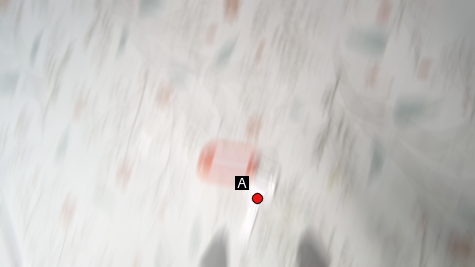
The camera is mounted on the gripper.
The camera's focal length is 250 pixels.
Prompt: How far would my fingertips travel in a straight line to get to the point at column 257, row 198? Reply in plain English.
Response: 4.0 inches from the fingertips.

